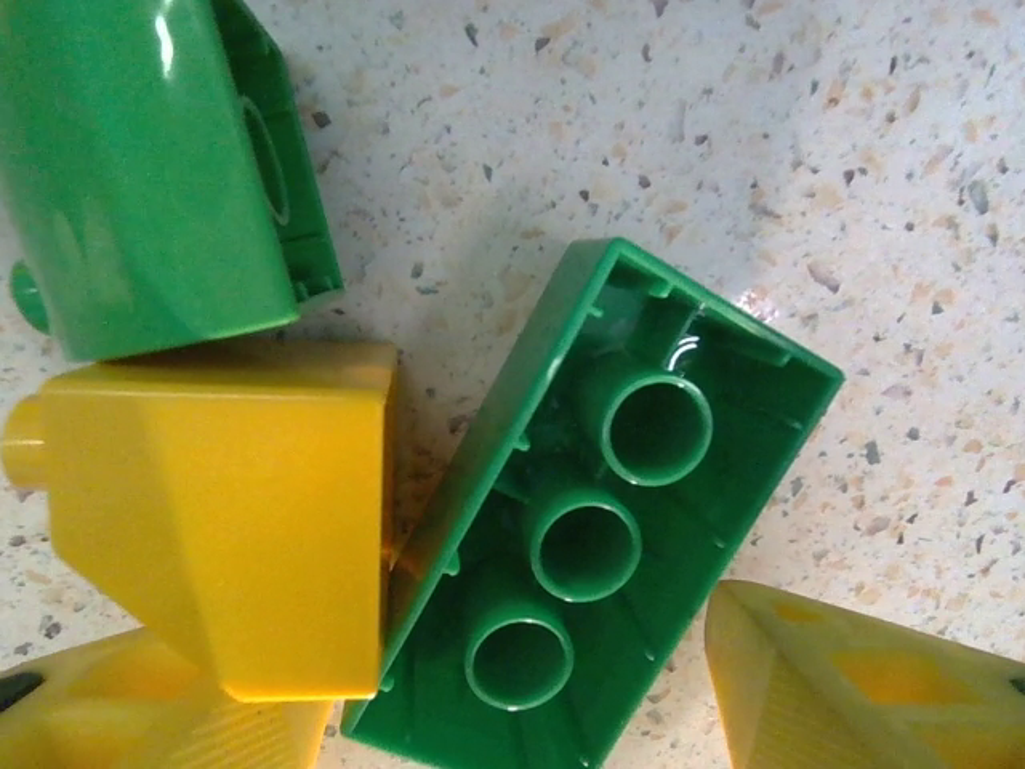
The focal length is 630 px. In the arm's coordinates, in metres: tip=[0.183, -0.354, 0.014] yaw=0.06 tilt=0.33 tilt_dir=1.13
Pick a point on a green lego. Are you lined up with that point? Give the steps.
Green lego: at (646, 417)
Spot straight below the gripper: (520, 612)
Gap right in the image ≈ 0.016 m
Gap up in the image ≈ 0.031 m
Image right, in the arm's axes = (cos(yaw), sin(yaw)) = (cos(0.06), sin(0.06)) = (0.998, 0.060)
Image up, in the arm's axes = (-sin(yaw), cos(yaw)) = (-0.060, 0.998)
Move = gap right · image right + gap up · image up = 0.016 · (0.998, 0.060) + 0.031 · (-0.060, 0.998) = (0.014, 0.032) m
Target = tip + move = (0.183, -0.354) + (0.014, 0.032) = (0.197, -0.322) m
Length of the move = √(0.014² + 0.032²) = 0.035 m
Lined up (within 0.02 m)? 0.035 ≥ 0.02, so no
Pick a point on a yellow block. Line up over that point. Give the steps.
Yellow block: at (215, 476)
Spot straight below the gripper: (520, 612)
Gap right in the image ≈ -0.033 m
Gap up in the image ≈ 0.031 m
Image right, in the arm's axes = (cos(yaw), sin(yaw)) = (cos(0.06), sin(0.06)) = (0.998, 0.060)
Image up, in the arm's axes = (-sin(yaw), cos(yaw)) = (-0.060, 0.998)
Move = gap right · image right + gap up · image up = -0.033 · (0.998, 0.060) + 0.031 · (-0.060, 0.998) = (-0.035, 0.029) m
Target = tip + move = (0.183, -0.354) + (-0.035, 0.029) = (0.148, -0.325) m
Length of the move = √((-0.035)² + 0.029²) = 0.045 m
Lined up already (within 0.02 m)? 0.045 ≥ 0.02, so no
